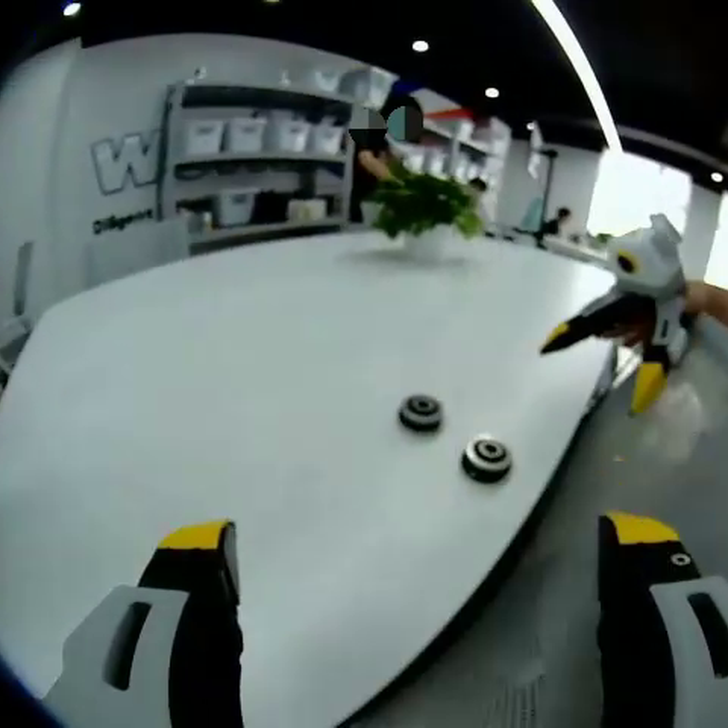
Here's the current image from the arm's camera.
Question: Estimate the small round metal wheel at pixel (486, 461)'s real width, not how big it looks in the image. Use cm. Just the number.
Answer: 3.9

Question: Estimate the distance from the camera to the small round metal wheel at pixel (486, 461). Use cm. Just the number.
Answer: 25.5

